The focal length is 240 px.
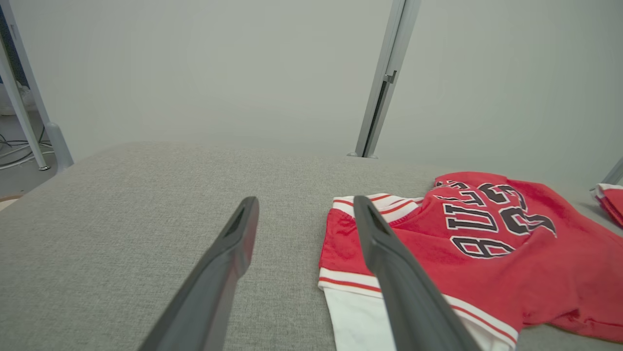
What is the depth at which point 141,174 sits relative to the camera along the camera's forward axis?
307 millimetres

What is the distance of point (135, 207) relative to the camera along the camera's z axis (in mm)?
249

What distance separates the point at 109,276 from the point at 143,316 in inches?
1.98

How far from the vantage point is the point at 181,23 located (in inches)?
22.41

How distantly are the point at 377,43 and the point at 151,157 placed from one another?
23.42 inches

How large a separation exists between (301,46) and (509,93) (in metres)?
0.629

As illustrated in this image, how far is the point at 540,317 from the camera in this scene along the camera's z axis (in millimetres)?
182

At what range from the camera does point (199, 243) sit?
0.715 feet

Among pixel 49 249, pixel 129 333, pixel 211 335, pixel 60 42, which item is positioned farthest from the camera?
pixel 60 42

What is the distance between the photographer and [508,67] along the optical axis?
0.646 meters

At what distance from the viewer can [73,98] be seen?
646 millimetres

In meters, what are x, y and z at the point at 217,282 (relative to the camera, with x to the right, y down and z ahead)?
(-0.026, 0.026, 0.066)

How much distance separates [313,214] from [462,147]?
73.5 cm

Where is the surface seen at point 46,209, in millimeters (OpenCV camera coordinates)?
(-281, 23, 240)

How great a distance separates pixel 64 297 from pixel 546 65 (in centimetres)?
107.5

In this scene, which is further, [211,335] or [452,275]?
[452,275]

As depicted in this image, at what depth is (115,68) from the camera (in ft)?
2.008

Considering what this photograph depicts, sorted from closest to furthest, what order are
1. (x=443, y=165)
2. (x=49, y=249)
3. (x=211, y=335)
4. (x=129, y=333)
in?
(x=211, y=335), (x=129, y=333), (x=49, y=249), (x=443, y=165)

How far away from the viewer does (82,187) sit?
276 millimetres

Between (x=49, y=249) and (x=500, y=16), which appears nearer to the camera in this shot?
(x=49, y=249)

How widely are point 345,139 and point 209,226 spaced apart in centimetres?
59.5

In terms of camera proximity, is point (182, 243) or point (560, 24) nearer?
point (182, 243)

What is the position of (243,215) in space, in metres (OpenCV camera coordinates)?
(-0.025, 0.010, 0.089)
